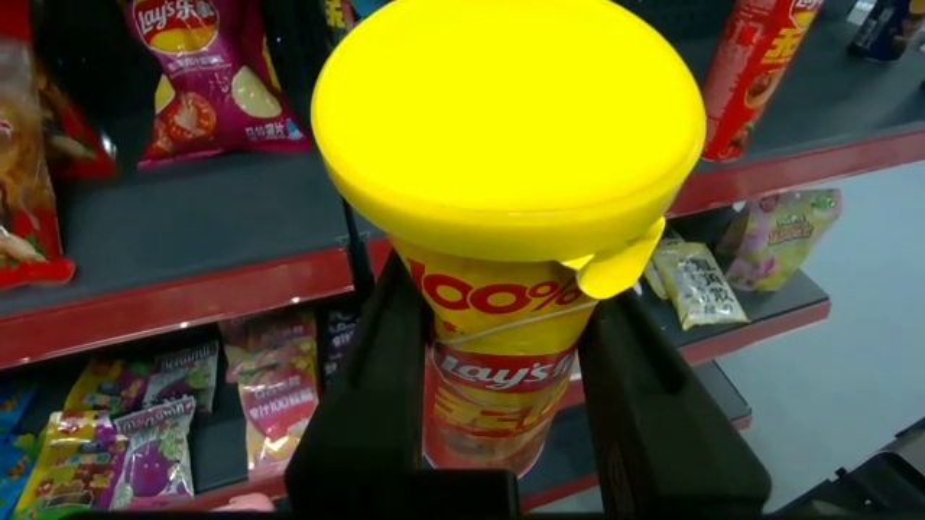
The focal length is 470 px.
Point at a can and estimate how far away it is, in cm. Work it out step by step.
Position in the image: (769, 22)
Endpoints: (715, 55), (777, 87)
Span in the image = sqrt((777 - 715)**2 + (87 - 55)**2) = 70 px
True span ~ 6.6 cm
Distance = focal length * true span / span in the image = 470 * 6.6 / 70 = 44.3 cm
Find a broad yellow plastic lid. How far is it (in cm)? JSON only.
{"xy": [509, 127], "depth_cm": 6.7}
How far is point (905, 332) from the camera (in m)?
1.559
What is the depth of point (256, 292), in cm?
38.8
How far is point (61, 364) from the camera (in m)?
0.769
